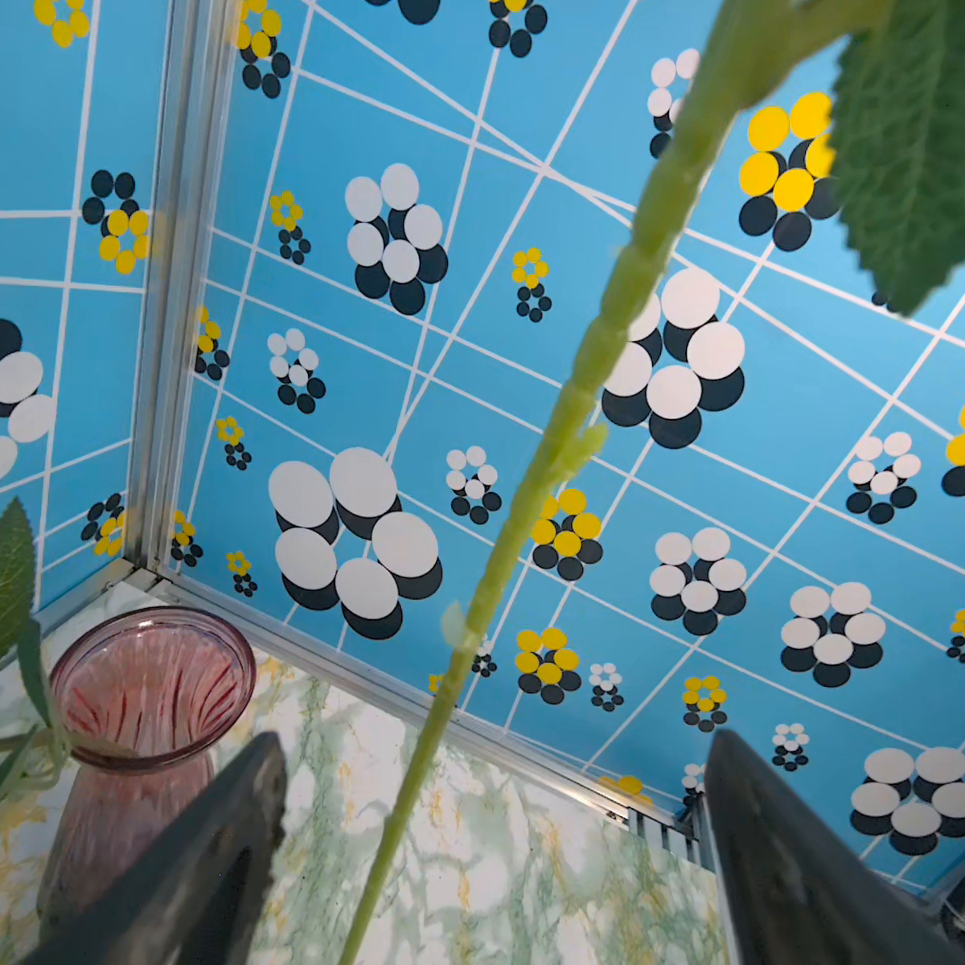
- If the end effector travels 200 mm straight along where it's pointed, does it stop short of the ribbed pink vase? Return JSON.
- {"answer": false}
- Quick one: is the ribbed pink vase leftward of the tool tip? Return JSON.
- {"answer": true}
